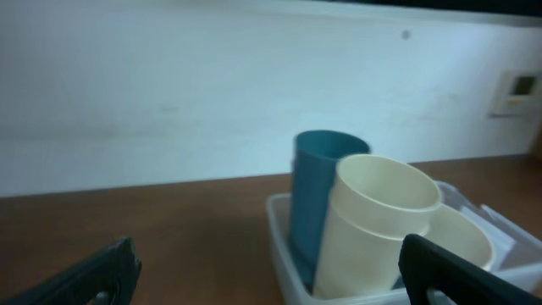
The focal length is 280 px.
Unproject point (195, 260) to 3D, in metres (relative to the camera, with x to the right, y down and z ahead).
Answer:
(-0.114, 0.161, 0.410)

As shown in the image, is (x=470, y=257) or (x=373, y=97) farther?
(x=373, y=97)

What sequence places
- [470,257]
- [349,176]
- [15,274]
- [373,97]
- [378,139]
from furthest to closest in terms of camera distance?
[378,139] > [373,97] > [15,274] > [470,257] > [349,176]

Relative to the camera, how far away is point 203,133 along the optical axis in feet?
1.965

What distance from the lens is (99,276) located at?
0.074 m

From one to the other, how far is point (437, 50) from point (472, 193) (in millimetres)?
348

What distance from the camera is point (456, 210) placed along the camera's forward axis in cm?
43.0

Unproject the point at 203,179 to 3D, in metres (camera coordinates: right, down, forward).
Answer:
(-0.157, 0.062, 0.641)

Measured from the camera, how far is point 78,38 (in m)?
0.475

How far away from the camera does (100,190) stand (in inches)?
22.90

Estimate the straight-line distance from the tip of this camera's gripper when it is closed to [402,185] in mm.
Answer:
224

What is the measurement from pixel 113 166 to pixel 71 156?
0.078 metres

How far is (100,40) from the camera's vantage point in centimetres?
48.4

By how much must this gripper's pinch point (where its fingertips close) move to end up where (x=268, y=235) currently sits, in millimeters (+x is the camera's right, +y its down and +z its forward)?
(-5, 108, 372)

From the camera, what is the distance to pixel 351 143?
0.351 metres

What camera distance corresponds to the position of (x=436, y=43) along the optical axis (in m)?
0.654

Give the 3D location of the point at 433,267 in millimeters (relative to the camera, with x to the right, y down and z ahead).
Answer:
(46, 32, 77)

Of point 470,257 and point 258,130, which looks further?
point 258,130

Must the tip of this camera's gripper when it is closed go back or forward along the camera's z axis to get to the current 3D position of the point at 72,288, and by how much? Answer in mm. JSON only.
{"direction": "back", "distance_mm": 30}

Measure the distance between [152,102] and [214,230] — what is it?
28.3cm

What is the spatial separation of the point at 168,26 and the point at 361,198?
0.467 meters

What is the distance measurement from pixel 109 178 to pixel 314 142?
1.524 ft

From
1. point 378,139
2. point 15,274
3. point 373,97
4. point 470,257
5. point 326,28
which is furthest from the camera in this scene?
point 378,139

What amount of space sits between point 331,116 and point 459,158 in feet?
1.433

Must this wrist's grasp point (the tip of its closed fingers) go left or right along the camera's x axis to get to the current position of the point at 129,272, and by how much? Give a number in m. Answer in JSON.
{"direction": "left", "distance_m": 0.045}

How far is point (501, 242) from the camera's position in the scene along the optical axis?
37.5 centimetres

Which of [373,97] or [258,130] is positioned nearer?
[258,130]
